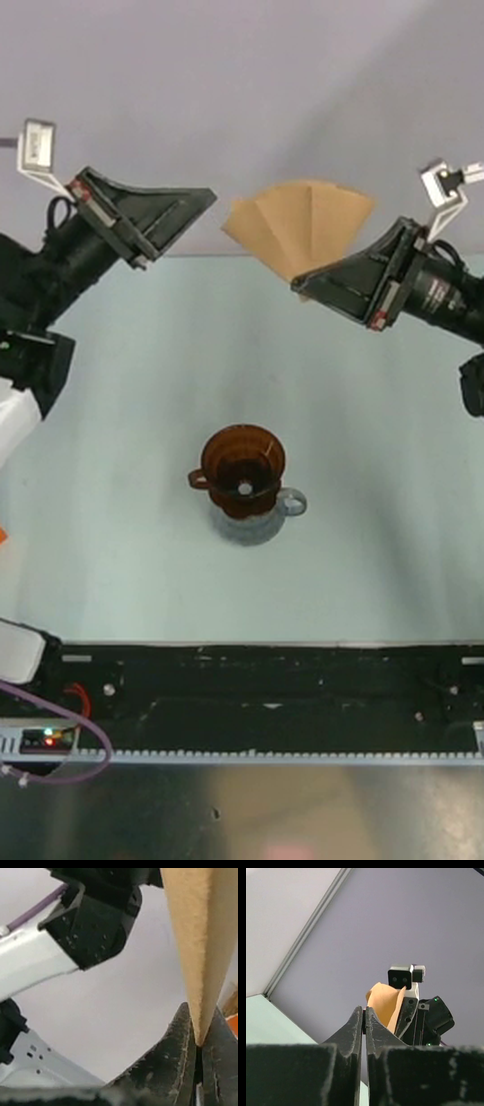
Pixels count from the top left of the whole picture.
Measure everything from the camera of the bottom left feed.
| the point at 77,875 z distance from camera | 0.357 metres |
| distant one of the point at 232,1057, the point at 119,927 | The point at 119,927 |
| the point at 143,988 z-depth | 0.876 metres |
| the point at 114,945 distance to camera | 0.390 metres |
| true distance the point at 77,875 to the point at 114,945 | 0.068 metres |
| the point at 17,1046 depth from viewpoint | 0.569 metres |
